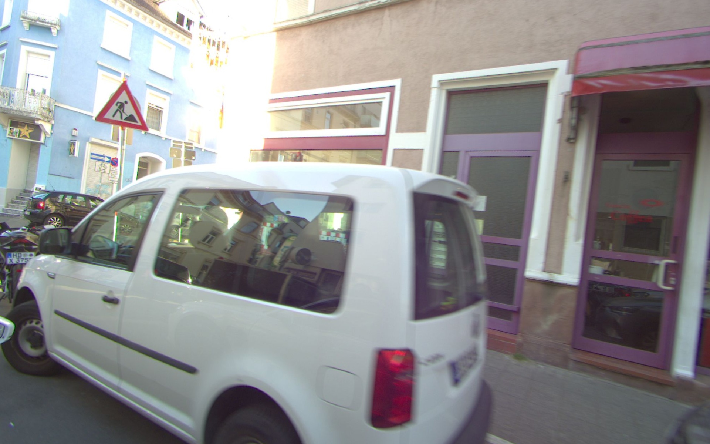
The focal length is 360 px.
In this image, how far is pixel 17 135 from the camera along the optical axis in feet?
52.8

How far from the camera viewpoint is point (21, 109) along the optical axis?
15437mm

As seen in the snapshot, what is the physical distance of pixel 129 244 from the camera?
225cm

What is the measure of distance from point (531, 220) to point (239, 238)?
13.9 ft

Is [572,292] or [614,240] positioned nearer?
[572,292]

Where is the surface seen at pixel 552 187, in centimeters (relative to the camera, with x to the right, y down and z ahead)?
(253, -56, 473)

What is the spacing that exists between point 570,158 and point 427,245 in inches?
156

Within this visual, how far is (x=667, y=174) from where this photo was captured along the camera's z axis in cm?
773

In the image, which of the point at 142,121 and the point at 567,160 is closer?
the point at 567,160

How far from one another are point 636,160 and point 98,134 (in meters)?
21.4

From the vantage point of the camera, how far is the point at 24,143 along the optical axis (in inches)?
668

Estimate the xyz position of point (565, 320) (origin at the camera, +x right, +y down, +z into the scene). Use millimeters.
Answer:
(2600, 1059, 4539)

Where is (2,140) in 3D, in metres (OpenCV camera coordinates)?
(-15.60, -3.88, 16.07)

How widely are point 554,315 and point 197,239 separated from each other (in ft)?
14.0

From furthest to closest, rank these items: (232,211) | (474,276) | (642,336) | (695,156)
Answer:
(642,336) → (695,156) → (232,211) → (474,276)

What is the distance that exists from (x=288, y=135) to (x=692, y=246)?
6222 mm

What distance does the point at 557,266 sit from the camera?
4635 millimetres

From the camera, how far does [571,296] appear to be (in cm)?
450

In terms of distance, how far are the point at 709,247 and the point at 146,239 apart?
535cm

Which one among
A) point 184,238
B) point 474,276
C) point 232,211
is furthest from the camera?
point 184,238

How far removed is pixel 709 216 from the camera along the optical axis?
156 inches

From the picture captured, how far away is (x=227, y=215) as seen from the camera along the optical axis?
6.61ft

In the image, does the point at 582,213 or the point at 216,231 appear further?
the point at 582,213
